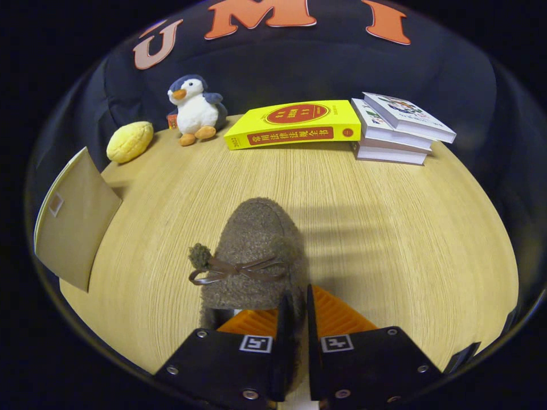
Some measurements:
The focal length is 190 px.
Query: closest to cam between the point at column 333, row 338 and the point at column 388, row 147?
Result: the point at column 333, row 338
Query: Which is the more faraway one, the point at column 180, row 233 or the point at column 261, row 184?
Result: the point at column 261, row 184
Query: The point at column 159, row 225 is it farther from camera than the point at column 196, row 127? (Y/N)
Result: N
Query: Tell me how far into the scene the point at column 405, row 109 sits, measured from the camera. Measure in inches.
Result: around 10.7 inches
